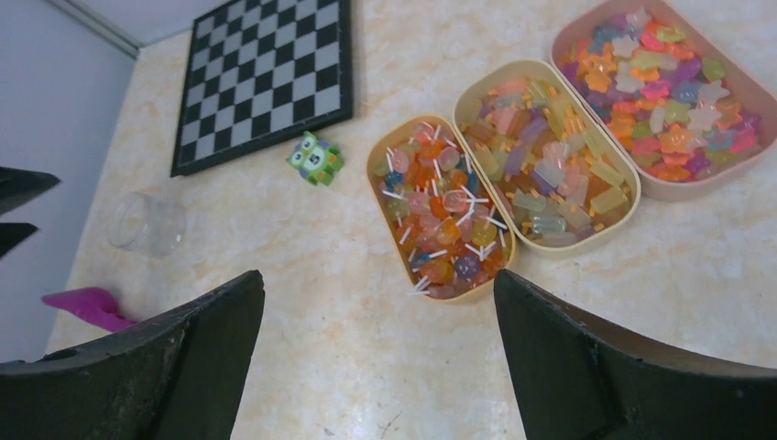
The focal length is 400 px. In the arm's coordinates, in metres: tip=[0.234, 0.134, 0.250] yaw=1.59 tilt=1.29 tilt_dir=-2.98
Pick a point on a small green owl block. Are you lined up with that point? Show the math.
Small green owl block: at (316, 159)
Going straight down, the gripper lands at: (501, 338)
Offset right in the image ≈ -0.192 m
Offset up in the image ≈ 0.216 m
Image right, in the arm's axes = (cos(yaw), sin(yaw)) = (cos(1.59), sin(1.59)) = (-0.019, 1.000)
Image up, in the arm's axes = (-sin(yaw), cos(yaw)) = (-1.000, -0.019)
Move = offset right × image right + offset up × image up = -0.192 × (-0.019, 1.000) + 0.216 × (-1.000, -0.019) = (-0.212, -0.196) m
Target = tip + move = (0.234, 0.134) + (-0.212, -0.196) = (0.022, -0.062) m
Length of the move = √((-0.212)² + (-0.196)²) = 0.289 m
Lined up (within 0.02 m)? 0.289 ≥ 0.02, so no
